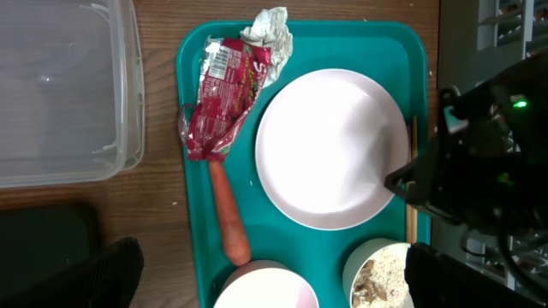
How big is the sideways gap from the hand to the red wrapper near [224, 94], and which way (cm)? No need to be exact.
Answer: Best guess: 5 cm to the left.
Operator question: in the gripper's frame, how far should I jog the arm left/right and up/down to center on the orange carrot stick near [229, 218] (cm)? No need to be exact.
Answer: Move the gripper 5 cm to the left and 13 cm down.
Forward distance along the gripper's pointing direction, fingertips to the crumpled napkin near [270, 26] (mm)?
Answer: 233 mm from the fingertips.
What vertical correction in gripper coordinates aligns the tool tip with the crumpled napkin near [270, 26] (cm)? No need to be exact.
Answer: For the arm to point straight at the crumpled napkin near [270, 26], its up/down shift in the gripper's frame is 7 cm up.
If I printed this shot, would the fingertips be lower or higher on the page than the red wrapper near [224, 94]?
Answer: In the shot, the fingertips appear lower than the red wrapper near [224, 94].
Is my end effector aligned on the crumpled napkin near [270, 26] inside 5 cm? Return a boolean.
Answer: false
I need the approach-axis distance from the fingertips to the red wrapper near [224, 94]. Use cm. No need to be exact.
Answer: 22 cm from the fingertips.
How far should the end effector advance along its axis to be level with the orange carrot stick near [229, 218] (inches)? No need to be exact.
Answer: 7 in ahead.
